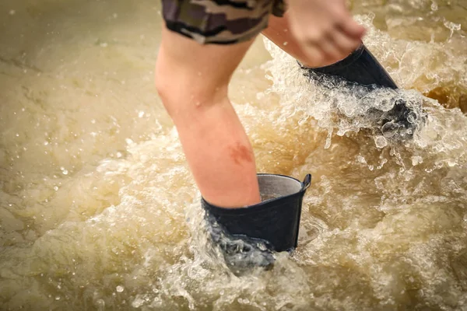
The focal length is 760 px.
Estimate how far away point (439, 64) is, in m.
1.19
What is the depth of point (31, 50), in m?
1.25
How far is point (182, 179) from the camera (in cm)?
102.9
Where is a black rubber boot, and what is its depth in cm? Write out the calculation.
Position in the image: (373, 80)
Edge pixels: (338, 61), (416, 128)
Size in pixels = √((416 − 338)² + (128 − 61)²) = 103 px
Real size ≈ 13.5 cm
Distance from the camera = focal length × real size / size in pixels = 760 × 13.5 / 103 = 99.6 cm
